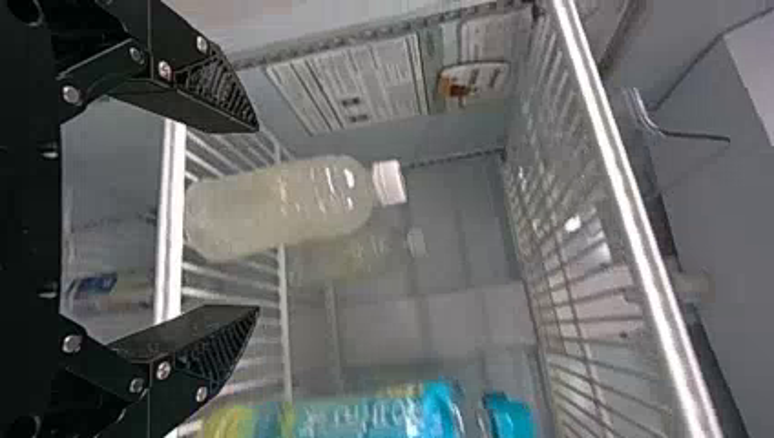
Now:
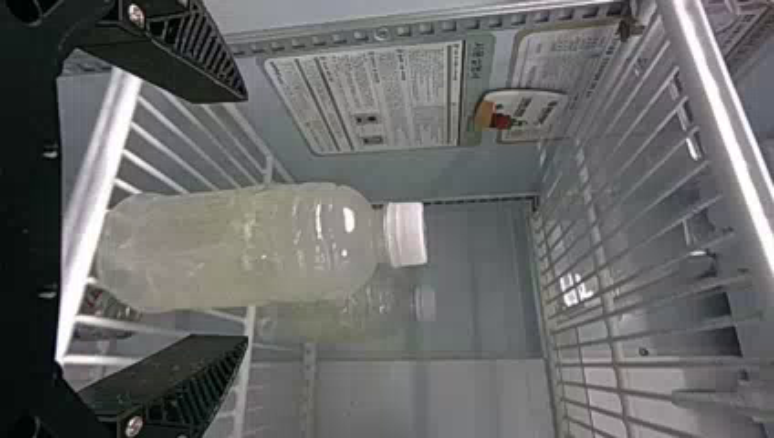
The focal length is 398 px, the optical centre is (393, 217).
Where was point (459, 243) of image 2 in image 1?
[443, 196]
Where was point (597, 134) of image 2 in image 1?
[533, 91]
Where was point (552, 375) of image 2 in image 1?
[530, 294]
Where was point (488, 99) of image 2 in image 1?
[444, 75]
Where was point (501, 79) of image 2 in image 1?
[452, 58]
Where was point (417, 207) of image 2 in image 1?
[394, 162]
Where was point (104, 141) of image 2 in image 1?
[172, 146]
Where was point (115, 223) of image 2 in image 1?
[192, 199]
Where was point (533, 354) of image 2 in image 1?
[515, 279]
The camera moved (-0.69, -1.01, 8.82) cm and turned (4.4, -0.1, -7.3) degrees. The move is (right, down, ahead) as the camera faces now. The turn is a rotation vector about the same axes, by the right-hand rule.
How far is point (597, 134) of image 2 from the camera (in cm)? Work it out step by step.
Match in image 1: (533, 91)
Lens distortion: small
With the camera's turn undone = (533, 91) rotated by (-4.4, 0.1, 7.3) degrees = (544, 142)
Disparity in x = 544 − 597 = -53 px
Pixels from centre = 544 − 393 = 151 px
Depth = (focal length × move right − pixels from centre × move ahead) ÷ disparity = (398 × (-0.69) − 151 × 8.82) ÷ (-53) = (-274.62 − 1331.82) ÷ (-53) = -1606.44 ÷ (-53) = 30.3 cm
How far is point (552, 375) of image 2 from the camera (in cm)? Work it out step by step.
Match in image 1: (530, 294)
Lens distortion: small
With the camera's turn undone = (530, 294) rotated by (-4.4, 0.1, 7.3) degrees = (520, 344)
Disparity in x = 520 − 552 = -32 px
Pixels from centre = 520 − 393 = 127 px
Depth = (focal length × move right − pixels from centre × move ahead) ÷ disparity = (398 × (-0.69) − 127 × 8.82) ÷ (-32) = (-274.62 − 1120.14) ÷ (-32) = -1394.76 ÷ (-32) = 43.6 cm
